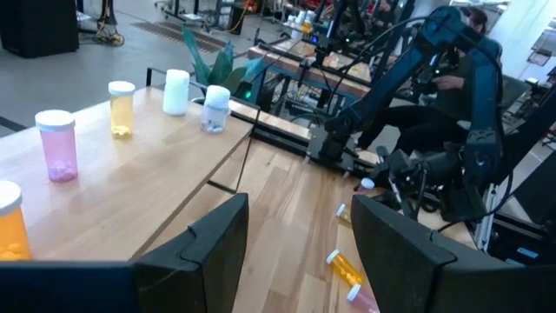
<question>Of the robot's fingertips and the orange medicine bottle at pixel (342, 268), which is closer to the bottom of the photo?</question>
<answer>The orange medicine bottle at pixel (342, 268)</answer>
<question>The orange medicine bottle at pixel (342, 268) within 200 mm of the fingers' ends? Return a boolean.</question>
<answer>False</answer>
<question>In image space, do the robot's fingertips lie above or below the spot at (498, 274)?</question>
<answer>Above</answer>
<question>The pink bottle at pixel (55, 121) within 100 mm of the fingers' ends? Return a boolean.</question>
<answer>False</answer>
